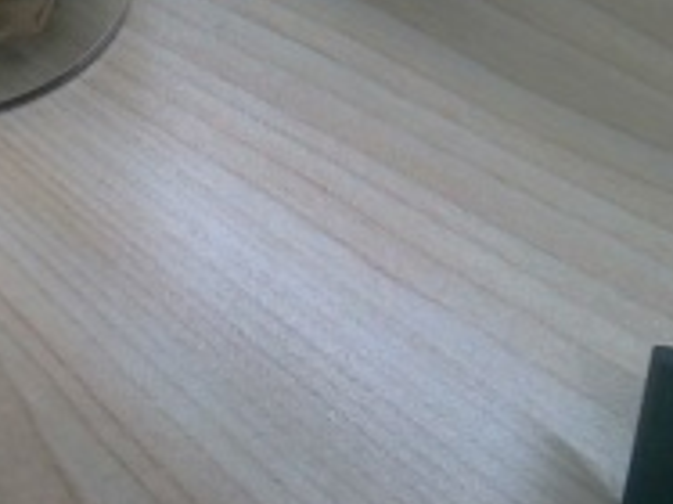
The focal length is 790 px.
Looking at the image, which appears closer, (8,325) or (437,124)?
(8,325)

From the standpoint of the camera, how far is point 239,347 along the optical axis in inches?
3.84

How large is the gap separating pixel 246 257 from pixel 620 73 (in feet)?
0.224

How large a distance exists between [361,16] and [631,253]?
5.5 centimetres

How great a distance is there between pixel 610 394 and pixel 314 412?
0.120 ft

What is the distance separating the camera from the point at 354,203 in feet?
0.371

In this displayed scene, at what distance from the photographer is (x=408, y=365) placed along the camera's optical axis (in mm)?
101

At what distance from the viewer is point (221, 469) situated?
0.290 feet

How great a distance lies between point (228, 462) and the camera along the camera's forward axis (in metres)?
0.089

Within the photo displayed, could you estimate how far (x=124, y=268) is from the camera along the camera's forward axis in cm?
10.1

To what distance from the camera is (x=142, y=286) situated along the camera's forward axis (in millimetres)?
100

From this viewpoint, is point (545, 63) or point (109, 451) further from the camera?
point (545, 63)

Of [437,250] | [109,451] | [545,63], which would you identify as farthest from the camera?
[545,63]

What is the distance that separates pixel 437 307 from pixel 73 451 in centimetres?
5.0

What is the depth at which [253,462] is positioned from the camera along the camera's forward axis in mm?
90

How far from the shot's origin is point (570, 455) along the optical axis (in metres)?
0.098

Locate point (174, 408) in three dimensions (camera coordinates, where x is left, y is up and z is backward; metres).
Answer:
(0.019, -0.019, -0.092)

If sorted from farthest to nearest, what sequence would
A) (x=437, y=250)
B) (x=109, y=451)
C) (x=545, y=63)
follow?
(x=545, y=63)
(x=437, y=250)
(x=109, y=451)

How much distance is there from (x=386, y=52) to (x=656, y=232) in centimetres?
4.7

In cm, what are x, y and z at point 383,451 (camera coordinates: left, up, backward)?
(-0.5, -2.4, -9.4)

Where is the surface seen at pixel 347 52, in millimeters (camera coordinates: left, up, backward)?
(-1, 31, -129)

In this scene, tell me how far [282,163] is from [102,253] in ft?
0.097
